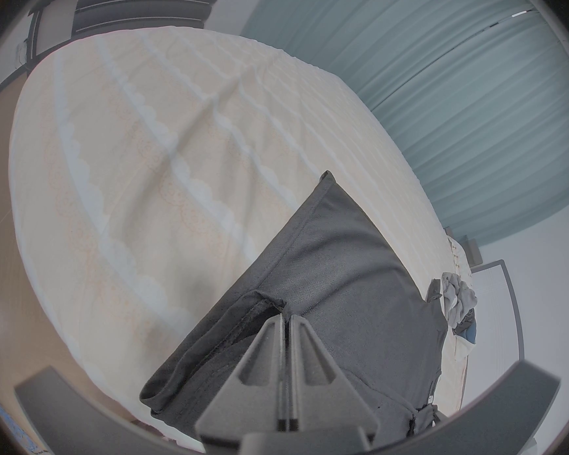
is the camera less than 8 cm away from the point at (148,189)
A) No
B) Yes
A) No

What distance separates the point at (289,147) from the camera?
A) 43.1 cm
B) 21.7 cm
B) 21.7 cm

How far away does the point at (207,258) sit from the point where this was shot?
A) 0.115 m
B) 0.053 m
A) 0.115 m

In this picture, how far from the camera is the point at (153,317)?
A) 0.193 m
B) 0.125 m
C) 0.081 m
C) 0.081 m

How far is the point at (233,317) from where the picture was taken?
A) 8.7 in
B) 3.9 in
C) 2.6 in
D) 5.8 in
B) 3.9 in

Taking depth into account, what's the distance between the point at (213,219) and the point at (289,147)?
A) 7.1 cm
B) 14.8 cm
B) 14.8 cm

